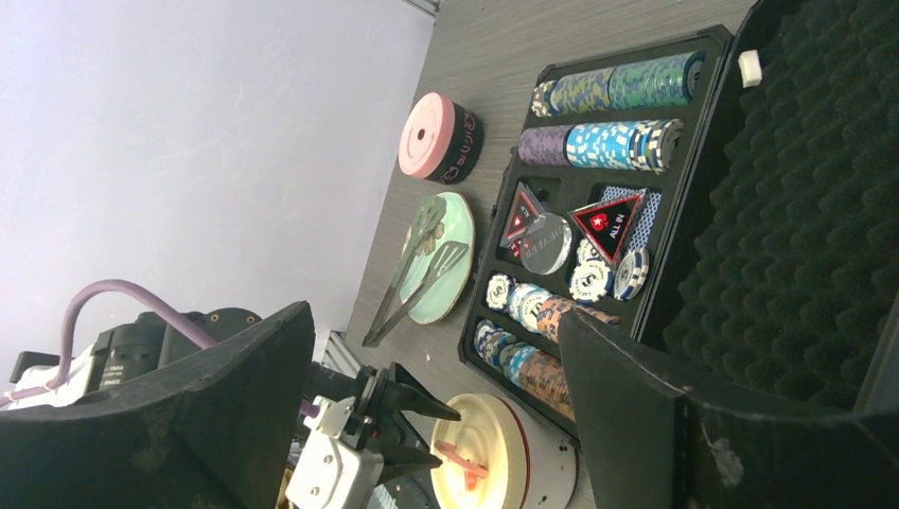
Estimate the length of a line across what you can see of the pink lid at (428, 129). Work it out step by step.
Physical size ≈ 11.8 cm
Edge pixels: (410, 175), (442, 96)
Size in the image = √((442 − 410)² + (175 − 96)²) = 85 px
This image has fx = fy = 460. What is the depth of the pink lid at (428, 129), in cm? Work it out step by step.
Distance = focal length × physical size ÷ size in the image = 460 × 11.8 ÷ 85 = 63.9 cm
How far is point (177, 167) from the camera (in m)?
0.808
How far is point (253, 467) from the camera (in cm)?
10.2
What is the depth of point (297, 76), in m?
0.867
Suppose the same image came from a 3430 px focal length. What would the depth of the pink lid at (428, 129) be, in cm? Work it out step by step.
Distance = focal length × physical size ÷ size in the image = 3430 × 11.8 ÷ 85 = 476.2 cm
